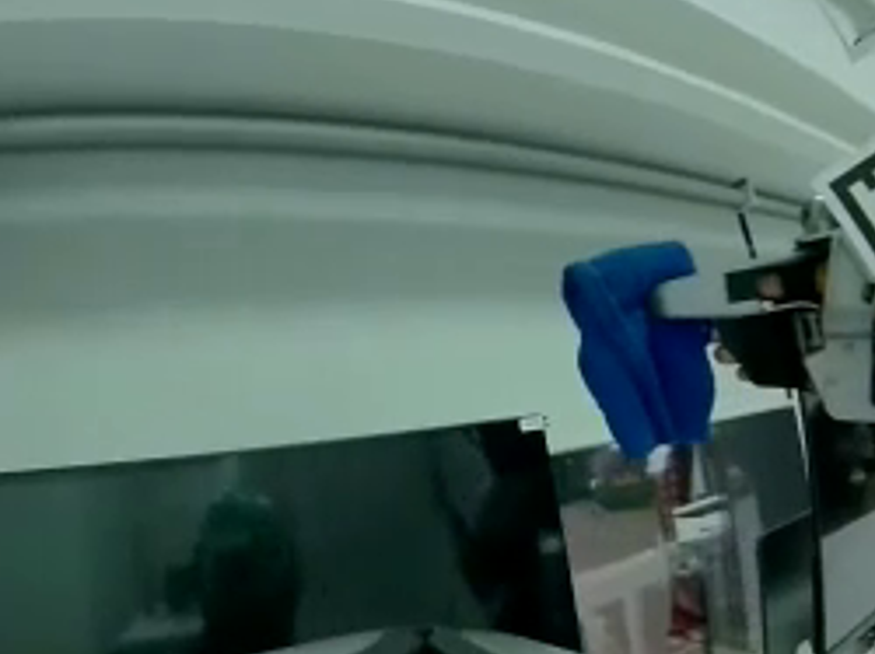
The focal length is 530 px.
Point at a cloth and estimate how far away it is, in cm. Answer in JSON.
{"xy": [635, 340], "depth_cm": 35.0}
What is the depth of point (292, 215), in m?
0.82
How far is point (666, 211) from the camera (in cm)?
116.6
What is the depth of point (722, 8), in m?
0.93
